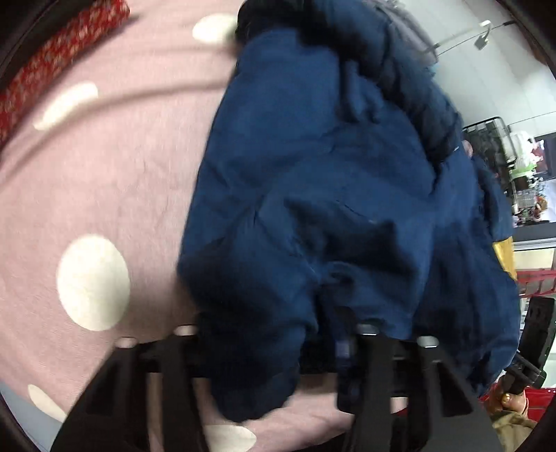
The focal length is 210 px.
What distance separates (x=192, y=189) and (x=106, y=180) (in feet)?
0.241

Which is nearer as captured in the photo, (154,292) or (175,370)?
(175,370)

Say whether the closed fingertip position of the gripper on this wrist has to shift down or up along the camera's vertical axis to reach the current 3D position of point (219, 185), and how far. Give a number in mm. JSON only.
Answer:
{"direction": "up", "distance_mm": 68}

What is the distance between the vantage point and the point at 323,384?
17.2cm

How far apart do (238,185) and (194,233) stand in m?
0.045

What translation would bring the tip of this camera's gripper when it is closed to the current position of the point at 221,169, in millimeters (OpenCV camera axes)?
(-39, -80, 11)

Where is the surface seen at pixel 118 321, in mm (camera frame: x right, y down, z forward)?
(-117, 65, 114)

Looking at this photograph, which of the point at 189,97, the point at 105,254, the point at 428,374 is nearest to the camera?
the point at 428,374

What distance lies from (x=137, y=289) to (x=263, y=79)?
0.192m

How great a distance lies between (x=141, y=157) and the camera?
13.4cm

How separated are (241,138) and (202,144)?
35 mm

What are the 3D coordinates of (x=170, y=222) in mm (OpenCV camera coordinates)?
(-78, -8, 140)

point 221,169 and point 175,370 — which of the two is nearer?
point 175,370

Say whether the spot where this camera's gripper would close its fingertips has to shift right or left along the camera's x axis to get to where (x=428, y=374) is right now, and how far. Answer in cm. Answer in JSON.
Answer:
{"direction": "right", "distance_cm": 5.3}

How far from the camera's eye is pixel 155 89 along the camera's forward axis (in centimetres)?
13.8

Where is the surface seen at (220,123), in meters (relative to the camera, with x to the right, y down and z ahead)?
(-0.044, -0.085, 0.145)

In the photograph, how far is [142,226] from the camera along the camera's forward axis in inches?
5.19

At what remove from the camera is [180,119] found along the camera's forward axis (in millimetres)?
147

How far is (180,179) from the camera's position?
145 millimetres

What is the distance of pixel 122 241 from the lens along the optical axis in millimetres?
124

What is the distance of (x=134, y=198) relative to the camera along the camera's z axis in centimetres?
13.0

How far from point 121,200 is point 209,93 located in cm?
12.0

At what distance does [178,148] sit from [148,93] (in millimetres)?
72

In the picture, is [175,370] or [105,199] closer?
[175,370]

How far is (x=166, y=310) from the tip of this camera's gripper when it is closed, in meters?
0.082

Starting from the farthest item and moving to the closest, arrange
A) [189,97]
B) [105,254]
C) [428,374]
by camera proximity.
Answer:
[189,97] → [105,254] → [428,374]

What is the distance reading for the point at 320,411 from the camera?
0.555ft
